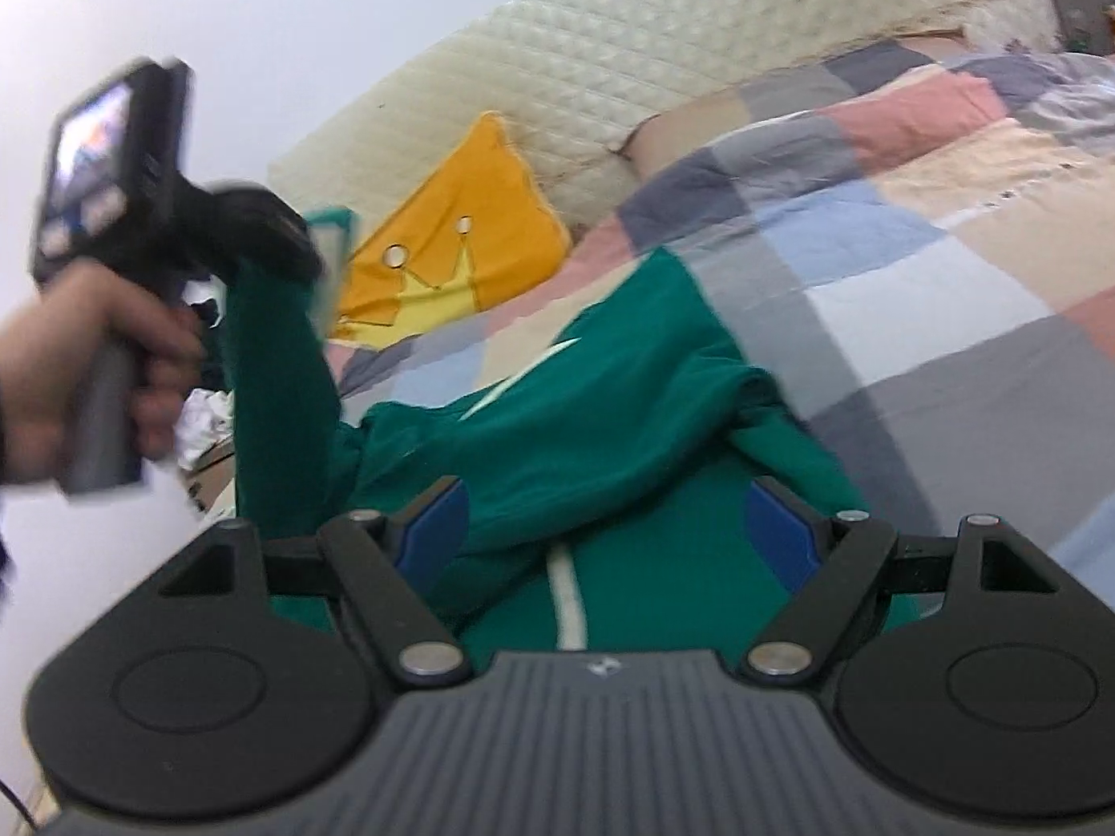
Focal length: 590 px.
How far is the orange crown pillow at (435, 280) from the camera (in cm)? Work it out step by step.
Actual span ≈ 42.2 cm
Edges: (371, 349), (534, 176)
Span in pixels = √((534 − 371)² + (349 − 176)²) = 238 px
Distance = focal length × actual span ÷ span in pixels = 590 × 42.2 ÷ 238 = 104.6 cm
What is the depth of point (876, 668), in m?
0.052
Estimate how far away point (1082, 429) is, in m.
0.245
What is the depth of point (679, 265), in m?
0.504
